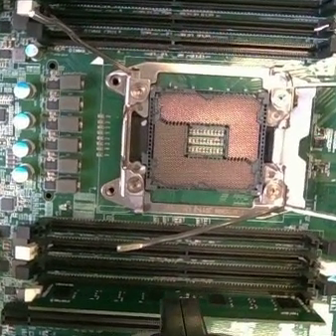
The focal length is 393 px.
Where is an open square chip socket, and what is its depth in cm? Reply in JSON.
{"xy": [205, 140], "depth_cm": 20.0}
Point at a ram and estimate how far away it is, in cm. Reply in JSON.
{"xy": [257, 300], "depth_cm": 19.7}
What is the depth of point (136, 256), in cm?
20.5
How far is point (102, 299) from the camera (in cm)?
18.9
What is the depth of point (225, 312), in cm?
18.7
